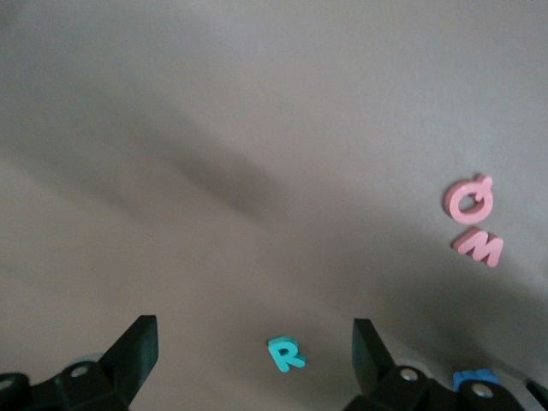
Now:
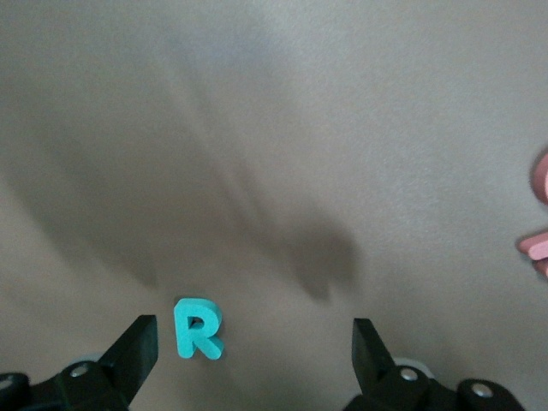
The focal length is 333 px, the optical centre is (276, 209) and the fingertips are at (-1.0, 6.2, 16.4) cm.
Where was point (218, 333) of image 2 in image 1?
[299, 352]
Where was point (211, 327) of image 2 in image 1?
[293, 352]
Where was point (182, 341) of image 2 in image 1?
[280, 362]
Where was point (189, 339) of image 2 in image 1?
[284, 361]
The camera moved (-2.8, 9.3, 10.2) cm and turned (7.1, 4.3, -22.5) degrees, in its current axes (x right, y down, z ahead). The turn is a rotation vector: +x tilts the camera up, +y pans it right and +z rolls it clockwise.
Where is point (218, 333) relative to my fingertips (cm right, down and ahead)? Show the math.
Match in image 1: (299, 352)
Lens distortion: small
Without the rotation = (299, 352) rotated by (-7.1, -4.3, 22.5) degrees = (207, 396)
Parallax in y = 396 - 333 = 63 px
Pixels from centre = 396 - 209 = 187 px
Depth = (focal length × move down - pixels from centre × move ahead) / parallax = (333 × 9.3 - 187 × 10.2) / 63 = (3096.9 - 1907.4) / 63 = 1189.5 / 63 = 18.9 cm
Right of the camera = (x - centre x) × depth / focal length = (218 - 276) × 18.9 / 333 = -3.3 cm
Down from the camera = (y - centre y) × depth / focal length = (333 - 209) × 18.9 / 333 = 7.0 cm
From the fingertips = (right, down, depth) - fingertips = (-3.3, 7.0, 18.9) - (-1.0, 6.2, 16.4) = (-2.3, 0.8, 2.5) cm
Would closing now pinch that exact spot? no
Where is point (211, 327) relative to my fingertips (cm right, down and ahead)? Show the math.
Match in image 1: (293, 352)
Lens distortion: small
Without the rotation = (293, 352) rotated by (-7.1, -4.3, 22.5) degrees = (201, 394)
Parallax in y = 394 - 327 = 67 px
Pixels from centre = 394 - 209 = 185 px
Depth = (focal length × move down - pixels from centre × move ahead) / parallax = (333 × 9.3 - 185 × 10.2) / 67 = (3096.9 - 1887) / 67 = 1209.9 / 67 = 18.1 cm
Right of the camera = (x - centre x) × depth / focal length = (211 - 276) × 18.1 / 333 = -3.5 cm
Down from the camera = (y - centre y) × depth / focal length = (327 - 209) × 18.1 / 333 = 6.4 cm
From the fingertips = (right, down, depth) - fingertips = (-3.5, 6.4, 18.1) - (-1.0, 6.2, 16.4) = (-2.5, 0.2, 1.7) cm
Would closing now pinch that exact spot? no
